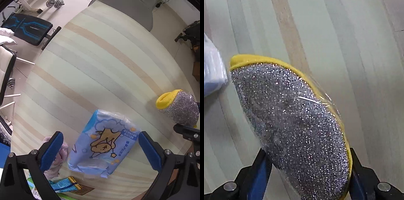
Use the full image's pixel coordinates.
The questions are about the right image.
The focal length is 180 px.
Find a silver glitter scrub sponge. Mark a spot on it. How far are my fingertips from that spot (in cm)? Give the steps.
Where the fingertips would meet: pixel (307, 155), depth ≈ 12.9 cm
Silver glitter scrub sponge: pixel (295, 124), depth ≈ 8.6 cm
Ahead = object depth - fingertip depth = 8.6 - 12.9 = -4.3 cm
Right of the fingertips ≈ -0.6 cm
Down from the fingertips ≈ -2.8 cm
Total distance = √(ahead² + right² + down²) = √((-4.3)² + (-0.6)² + (-2.8)²) = 5.2 cm
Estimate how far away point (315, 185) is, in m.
0.09
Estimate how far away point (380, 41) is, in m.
0.12
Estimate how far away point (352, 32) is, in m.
0.12
